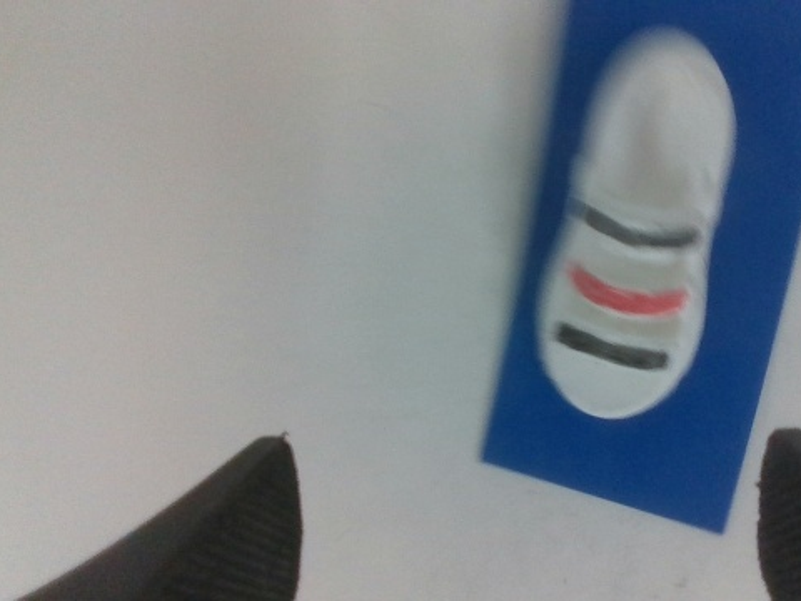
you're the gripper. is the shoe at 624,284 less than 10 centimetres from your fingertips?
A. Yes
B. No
B
